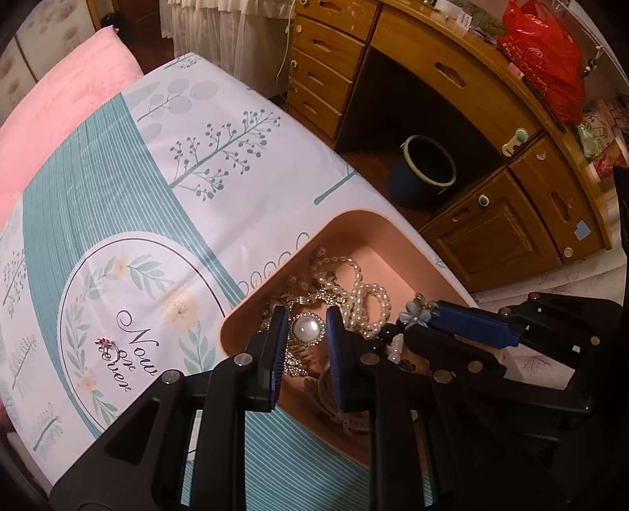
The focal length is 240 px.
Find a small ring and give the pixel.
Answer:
(107,350)

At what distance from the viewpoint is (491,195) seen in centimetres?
52.6

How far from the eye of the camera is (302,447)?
140 millimetres

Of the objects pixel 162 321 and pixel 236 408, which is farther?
pixel 162 321

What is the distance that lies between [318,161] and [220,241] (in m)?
0.113

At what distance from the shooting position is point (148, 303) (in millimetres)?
158

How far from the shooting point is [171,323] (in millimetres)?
157

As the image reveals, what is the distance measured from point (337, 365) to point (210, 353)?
4.63 inches

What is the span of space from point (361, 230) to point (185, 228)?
140mm

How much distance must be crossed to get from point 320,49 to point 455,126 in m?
0.592

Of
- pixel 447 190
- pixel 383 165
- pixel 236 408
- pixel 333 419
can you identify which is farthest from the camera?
pixel 383 165

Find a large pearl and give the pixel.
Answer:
[307, 327]

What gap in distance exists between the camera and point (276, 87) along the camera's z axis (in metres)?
0.973

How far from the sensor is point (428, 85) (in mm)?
472

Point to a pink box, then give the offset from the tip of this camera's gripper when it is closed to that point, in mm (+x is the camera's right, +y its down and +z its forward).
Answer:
(354, 219), offset (31, -54, 30)

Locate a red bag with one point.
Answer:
(546,59)

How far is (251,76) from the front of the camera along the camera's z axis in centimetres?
85.3

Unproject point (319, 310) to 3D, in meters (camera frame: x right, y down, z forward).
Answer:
(0.008, 0.044, 0.169)

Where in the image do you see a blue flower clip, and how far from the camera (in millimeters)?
(416, 312), 127 millimeters

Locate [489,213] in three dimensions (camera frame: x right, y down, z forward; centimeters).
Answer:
(53.3, -10.2, 56.5)

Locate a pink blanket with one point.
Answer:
[59,117]

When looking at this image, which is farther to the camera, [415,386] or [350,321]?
[350,321]

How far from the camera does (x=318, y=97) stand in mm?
831
